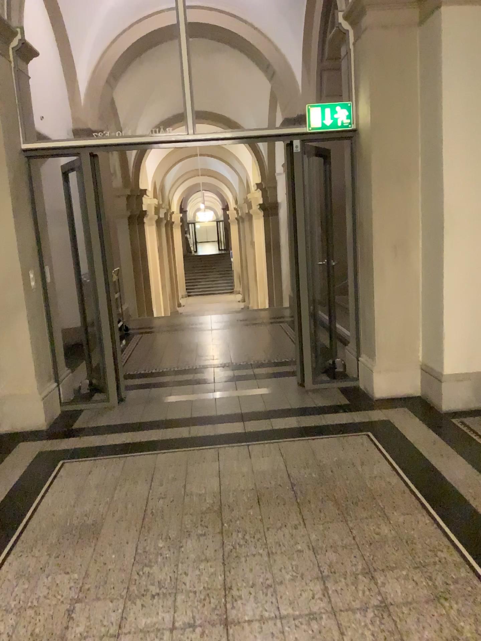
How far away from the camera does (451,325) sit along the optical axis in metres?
3.80

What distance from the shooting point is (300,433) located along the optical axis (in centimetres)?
374

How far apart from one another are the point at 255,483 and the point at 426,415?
1.54 m

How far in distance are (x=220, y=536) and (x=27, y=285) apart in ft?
8.26

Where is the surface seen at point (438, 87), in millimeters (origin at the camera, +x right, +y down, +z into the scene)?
(1358, -1593, 3672)

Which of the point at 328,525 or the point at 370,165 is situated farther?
the point at 370,165

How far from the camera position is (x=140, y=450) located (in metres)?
3.61

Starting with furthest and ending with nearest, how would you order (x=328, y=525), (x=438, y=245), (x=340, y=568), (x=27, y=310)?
(x=27, y=310) > (x=438, y=245) > (x=328, y=525) > (x=340, y=568)

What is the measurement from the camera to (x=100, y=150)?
430cm

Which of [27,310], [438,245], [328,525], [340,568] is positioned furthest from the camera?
[27,310]

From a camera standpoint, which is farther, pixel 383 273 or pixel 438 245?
pixel 383 273

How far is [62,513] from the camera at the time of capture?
2848mm

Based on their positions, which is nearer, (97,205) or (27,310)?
(27,310)

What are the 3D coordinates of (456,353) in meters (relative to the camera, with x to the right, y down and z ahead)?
(1.54, 0.25, 3.82)

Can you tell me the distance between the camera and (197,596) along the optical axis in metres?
2.13

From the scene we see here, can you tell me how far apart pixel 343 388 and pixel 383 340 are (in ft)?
1.93

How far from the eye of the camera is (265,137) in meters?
4.42

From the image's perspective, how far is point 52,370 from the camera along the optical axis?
4.74m

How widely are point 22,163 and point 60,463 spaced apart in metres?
2.29

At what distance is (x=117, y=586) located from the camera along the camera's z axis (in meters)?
2.22

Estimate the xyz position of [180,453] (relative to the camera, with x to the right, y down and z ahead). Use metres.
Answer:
(-0.40, 0.89, 3.53)

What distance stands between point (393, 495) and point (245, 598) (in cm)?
105

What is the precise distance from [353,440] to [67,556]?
191cm
